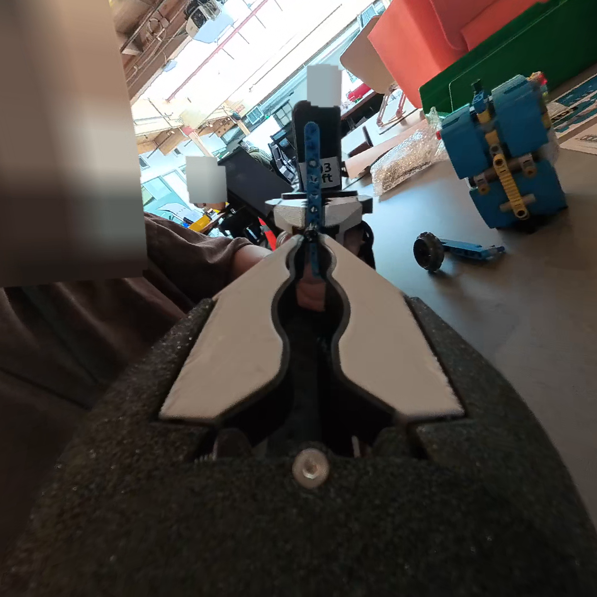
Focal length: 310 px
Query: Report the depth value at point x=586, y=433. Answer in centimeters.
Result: 14.5 cm
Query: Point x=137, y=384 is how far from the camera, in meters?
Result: 0.074 m
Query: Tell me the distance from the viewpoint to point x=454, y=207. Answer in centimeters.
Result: 37.0 cm
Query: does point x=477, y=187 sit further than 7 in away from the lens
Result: yes
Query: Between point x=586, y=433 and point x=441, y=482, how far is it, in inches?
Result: 5.9 in
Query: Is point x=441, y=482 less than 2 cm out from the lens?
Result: no
